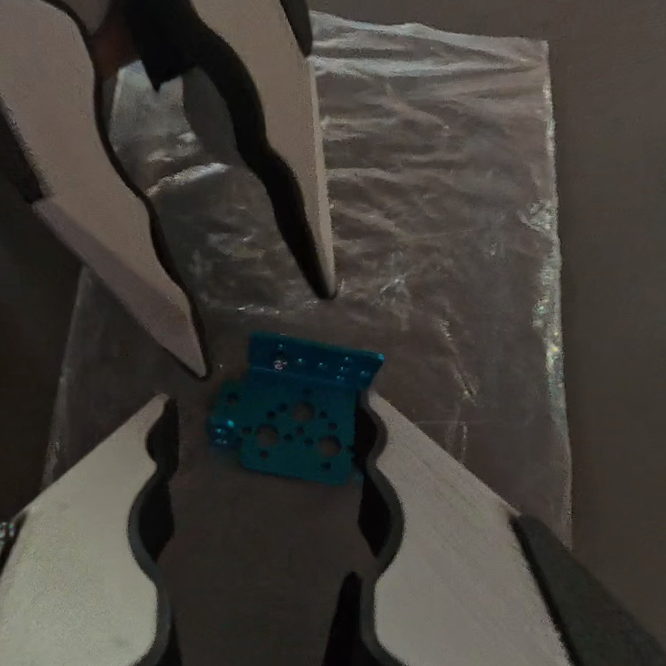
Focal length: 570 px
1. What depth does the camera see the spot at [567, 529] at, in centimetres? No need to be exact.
19
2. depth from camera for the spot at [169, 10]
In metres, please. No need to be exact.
0.16
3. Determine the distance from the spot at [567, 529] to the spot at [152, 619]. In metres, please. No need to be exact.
0.16
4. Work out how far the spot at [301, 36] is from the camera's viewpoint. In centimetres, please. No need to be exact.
17
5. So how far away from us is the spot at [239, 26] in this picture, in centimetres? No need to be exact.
16
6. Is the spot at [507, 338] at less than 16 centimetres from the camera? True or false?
false
